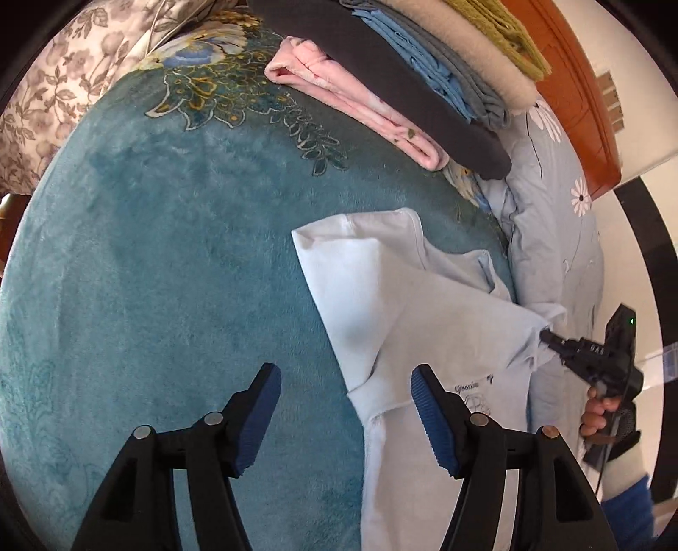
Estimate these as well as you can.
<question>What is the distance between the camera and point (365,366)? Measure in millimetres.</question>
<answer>168 mm</answer>
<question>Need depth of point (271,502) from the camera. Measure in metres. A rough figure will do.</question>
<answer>0.12 m</answer>
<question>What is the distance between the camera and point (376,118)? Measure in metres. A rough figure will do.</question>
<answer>0.29 m</answer>
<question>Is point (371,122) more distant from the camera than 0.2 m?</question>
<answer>yes</answer>
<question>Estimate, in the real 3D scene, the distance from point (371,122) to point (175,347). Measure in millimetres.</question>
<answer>346 mm</answer>
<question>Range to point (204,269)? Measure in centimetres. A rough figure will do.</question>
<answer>14 cm</answer>
